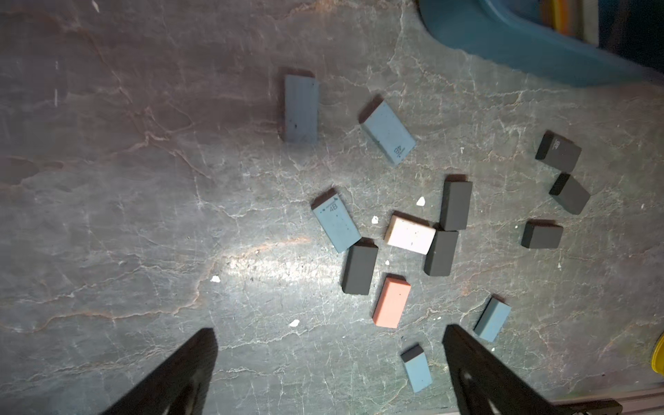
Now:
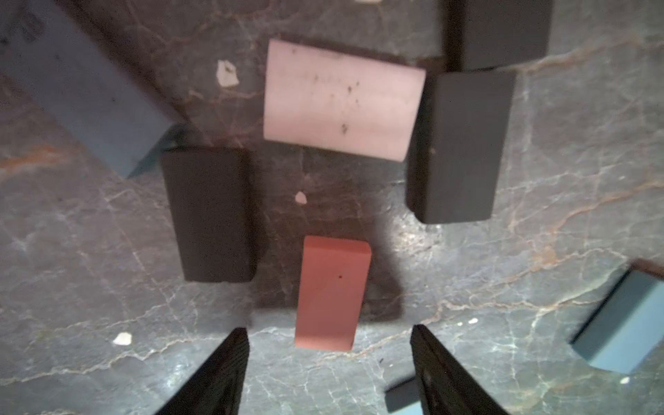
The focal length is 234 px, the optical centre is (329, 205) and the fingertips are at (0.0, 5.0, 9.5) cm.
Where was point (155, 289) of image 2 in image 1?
[320, 297]
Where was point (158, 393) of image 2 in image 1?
[297, 355]
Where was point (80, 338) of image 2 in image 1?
[275, 322]
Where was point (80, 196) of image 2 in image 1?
[308, 255]
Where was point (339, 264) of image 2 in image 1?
[400, 290]
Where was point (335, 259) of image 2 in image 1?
[399, 288]
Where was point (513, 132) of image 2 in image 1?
[457, 246]
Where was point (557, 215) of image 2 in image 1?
[468, 275]
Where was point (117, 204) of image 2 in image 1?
[320, 260]
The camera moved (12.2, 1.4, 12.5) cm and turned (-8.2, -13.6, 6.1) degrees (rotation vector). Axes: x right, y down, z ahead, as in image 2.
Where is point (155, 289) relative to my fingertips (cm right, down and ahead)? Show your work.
In image 1: (320, 297)
Lens distortion: small
Without the rotation = (320, 297) rotated by (8.2, 13.6, -6.1) degrees = (383, 259)
Shift in x = 383 − 155 = 228 px
Pixels from centre = 383 − 329 = 54 px
Depth = (focal length × move right − pixels from centre × move ahead) / shift = (234 × 12.2 − 54 × 12.5) / 228 = (2854.8 − 675) / 228 = 2179.8 / 228 = 9.6 cm
Right of the camera ≈ -7.1 cm
Down from the camera ≈ 3.2 cm
From the fingertips = (right, down, depth) − fingertips = (-7.1, 3.2, 9.6) − (0.0, 5.0, 9.5) = (-7.1, -1.8, 0.1) cm
If I closed now, would that point be between the fingertips? no
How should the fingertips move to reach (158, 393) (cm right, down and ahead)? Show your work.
In image 1: (297, 355)
Lens distortion: small
Without the rotation = (297, 355) rotated by (8.2, 13.6, -6.1) degrees = (366, 311)
Shift in x = 366 − 158 = 208 px
Pixels from centre = 366 − 329 = 37 px
Depth = (focal length × move right − pixels from centre × move ahead) / shift = (234 × 12.2 − 37 × 12.5) / 208 = (2854.8 − 462.5) / 208 = 2392.3 / 208 = 11.5 cm
Right of the camera ≈ -8.4 cm
Down from the camera ≈ 8.7 cm
From the fingertips = (right, down, depth) − fingertips = (-8.4, 8.7, 11.5) − (0.0, 5.0, 9.5) = (-8.4, 3.7, 2.0) cm
If I closed now, would that point be between the fingertips? no
